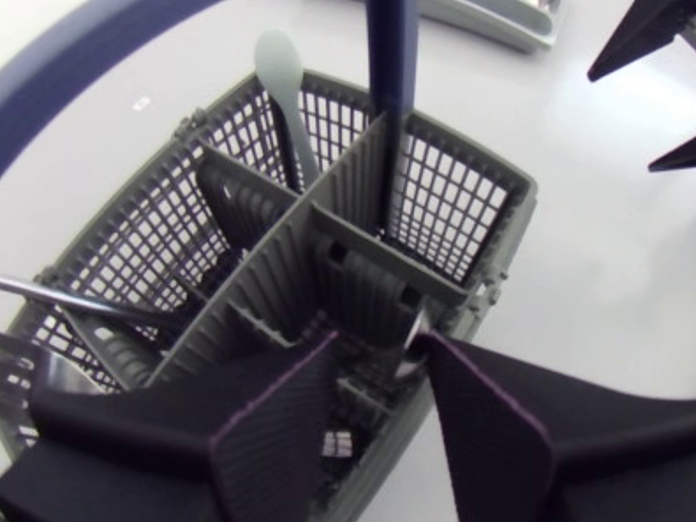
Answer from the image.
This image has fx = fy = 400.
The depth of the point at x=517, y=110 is 33.7 cm.
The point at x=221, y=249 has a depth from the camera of 23.6 cm.
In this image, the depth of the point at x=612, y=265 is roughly 26.1 cm.
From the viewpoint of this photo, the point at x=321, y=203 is 16.7 cm away.
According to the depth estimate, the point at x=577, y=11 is 45.8 cm from the camera.
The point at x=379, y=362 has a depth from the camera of 22.7 cm.
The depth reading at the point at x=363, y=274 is 16.7 cm.
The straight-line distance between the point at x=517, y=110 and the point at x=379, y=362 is 27.1 cm.
